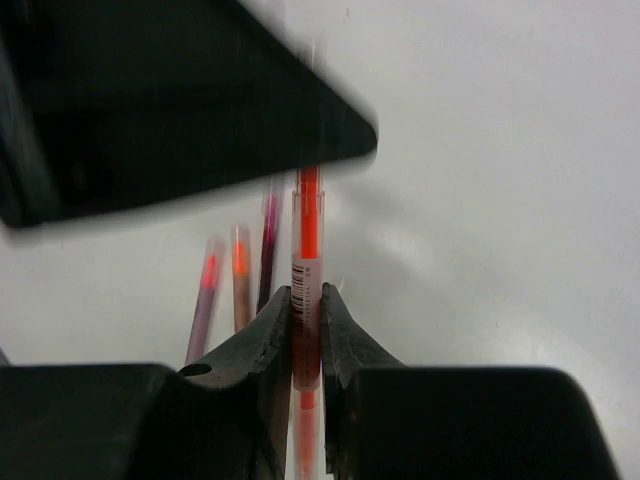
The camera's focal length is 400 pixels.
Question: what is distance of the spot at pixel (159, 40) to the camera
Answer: approx. 0.078 m

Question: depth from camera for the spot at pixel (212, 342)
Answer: approx. 0.304 m

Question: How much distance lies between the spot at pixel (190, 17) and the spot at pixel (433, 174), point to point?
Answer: approx. 0.231 m

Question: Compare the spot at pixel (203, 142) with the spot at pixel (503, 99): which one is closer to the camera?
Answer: the spot at pixel (203, 142)

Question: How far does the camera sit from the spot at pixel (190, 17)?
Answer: approx. 0.078 m

